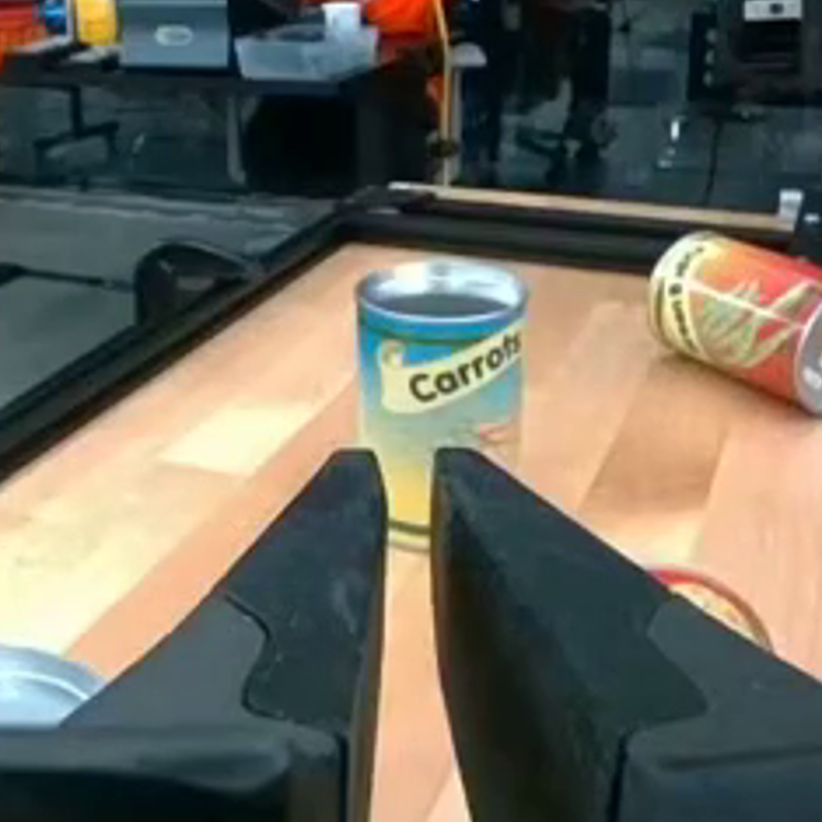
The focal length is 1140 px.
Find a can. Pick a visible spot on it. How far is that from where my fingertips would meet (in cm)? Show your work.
Where the fingertips would meet: pixel (398, 491), depth ≈ 11.0 cm
Can: pixel (778, 320), depth ≈ 54.6 cm
Ahead = object depth − fingertip depth = 54.6 − 11.0 = 43.6 cm
Right of the fingertips ≈ 22.4 cm
Down from the fingertips ≈ -0.6 cm
Distance = √(ahead² + right² + down²) = √(43.6² + 22.4² + (-0.6)²) = 49.0 cm
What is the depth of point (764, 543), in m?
0.45
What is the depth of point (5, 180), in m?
4.18
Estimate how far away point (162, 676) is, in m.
0.06
